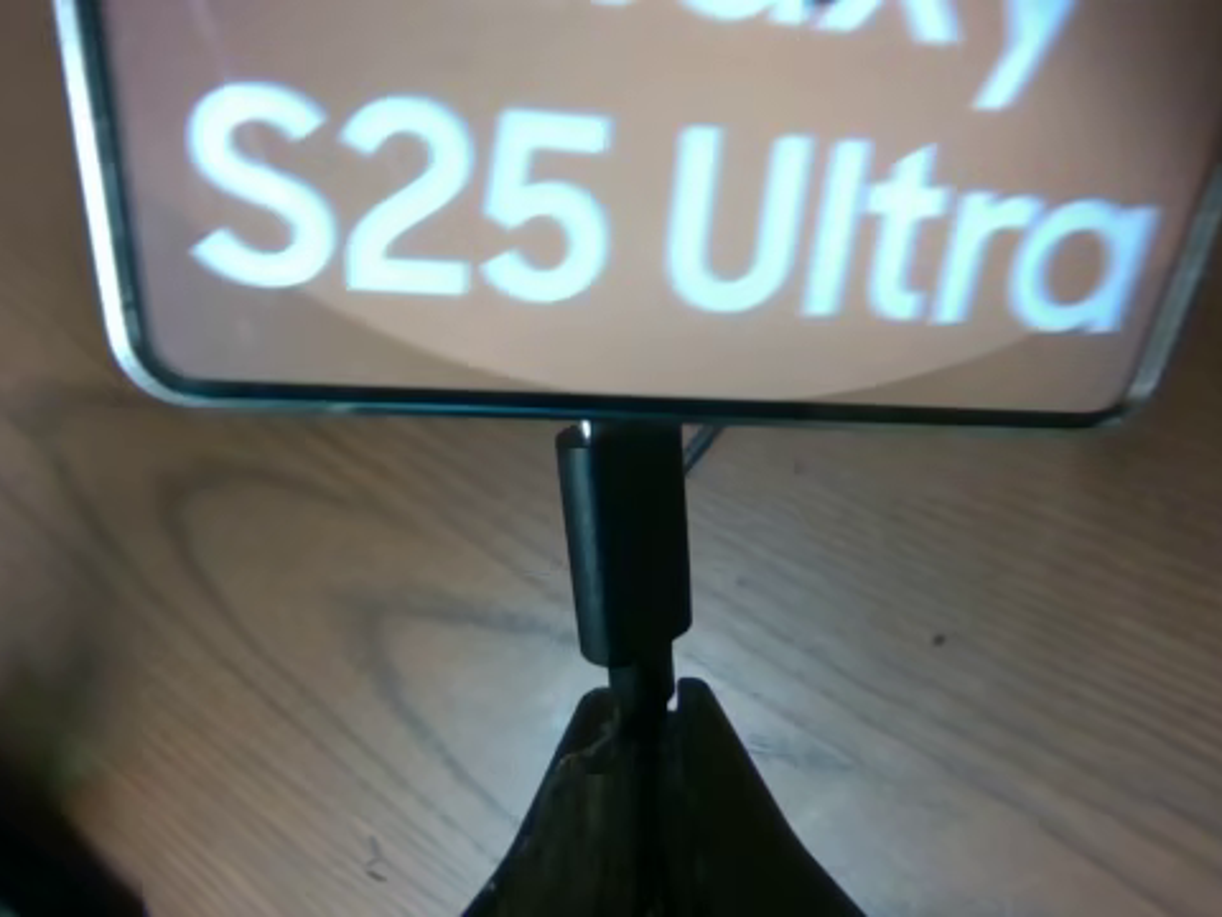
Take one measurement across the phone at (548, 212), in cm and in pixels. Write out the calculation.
Real size ≈ 7.8 cm
Opposite edges: (87, 212), (1220, 212)
Size in pixels = 1220 - 87 = 1133 px
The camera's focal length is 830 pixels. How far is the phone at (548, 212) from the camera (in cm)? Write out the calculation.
Depth = focal length · real size / size in pixels = 830 · 7.8 / 1133 = 5.7 cm
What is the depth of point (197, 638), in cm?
33.5
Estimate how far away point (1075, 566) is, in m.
0.226
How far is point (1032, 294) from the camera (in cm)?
6.1
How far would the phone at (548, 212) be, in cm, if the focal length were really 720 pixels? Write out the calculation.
Depth = focal length · real size / size in pixels = 720 · 7.8 / 1133 = 5.0 cm
